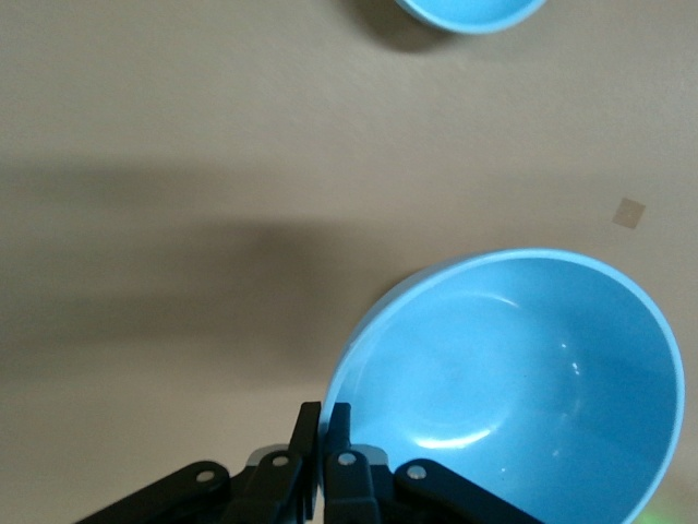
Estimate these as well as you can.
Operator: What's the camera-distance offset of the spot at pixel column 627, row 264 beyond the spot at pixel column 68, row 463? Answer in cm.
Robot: 6.3 cm.
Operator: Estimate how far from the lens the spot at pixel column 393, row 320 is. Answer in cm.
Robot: 16.4 cm.
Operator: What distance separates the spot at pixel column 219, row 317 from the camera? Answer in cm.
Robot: 32.5 cm.
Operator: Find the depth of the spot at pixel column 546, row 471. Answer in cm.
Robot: 16.6 cm.
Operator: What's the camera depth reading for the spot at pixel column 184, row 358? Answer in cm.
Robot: 33.0 cm.
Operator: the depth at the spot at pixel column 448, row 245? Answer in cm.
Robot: 34.9 cm.
